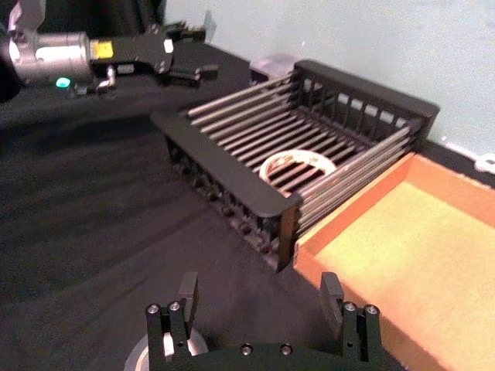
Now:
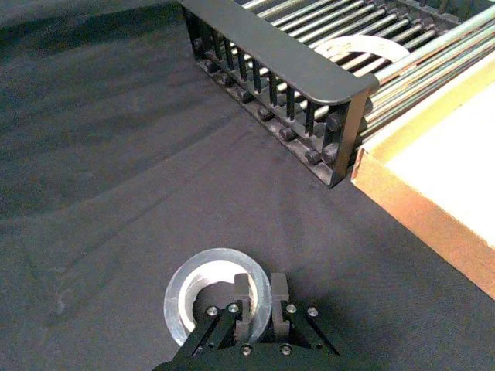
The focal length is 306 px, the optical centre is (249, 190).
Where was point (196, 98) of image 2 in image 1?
[172, 196]
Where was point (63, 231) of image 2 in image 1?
[51, 314]
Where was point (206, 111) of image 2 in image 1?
[180, 207]
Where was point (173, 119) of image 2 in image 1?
[152, 214]
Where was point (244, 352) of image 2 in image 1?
on the gripper
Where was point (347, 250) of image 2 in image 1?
[289, 324]
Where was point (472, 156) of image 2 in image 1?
[382, 245]
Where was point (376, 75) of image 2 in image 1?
[302, 192]
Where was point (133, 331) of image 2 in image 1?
out of view
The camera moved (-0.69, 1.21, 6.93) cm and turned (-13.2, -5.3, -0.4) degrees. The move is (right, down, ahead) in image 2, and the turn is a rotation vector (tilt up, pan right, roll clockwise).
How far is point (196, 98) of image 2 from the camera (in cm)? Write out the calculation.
Match in image 1: (172, 196)
Lens distortion: small
Corrected for the turn = (172, 196) rotated by (13.2, 5.3, 0.4) degrees = (200, 125)
Shift in y = 125 - 98 = 27 px
Pixels from centre = 125 - 190 = -65 px
Depth = (focal length * move down - pixels from centre * move ahead) / shift = (306 * 1.21 - (-65) * 6.93) / 27 = (370.26 - (-450.45)) / 27 = 820.71 / 27 = 30.4 cm
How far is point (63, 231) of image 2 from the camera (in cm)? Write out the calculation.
Match in image 1: (51, 314)
Lens distortion: small
Corrected for the turn = (51, 314) rotated by (13.2, 5.3, 0.4) degrees = (99, 232)
Shift in x = 99 - 63 = 36 px
Pixels from centre = 99 - 249 = -150 px
Depth = (focal length * move right - pixels from centre * move ahead) / shift = (306 * (-0.69) - (-150) * 6.93) / 36 = (-211.14 - (-1039.5)) / 36 = 828.36 / 36 = 23.0 cm
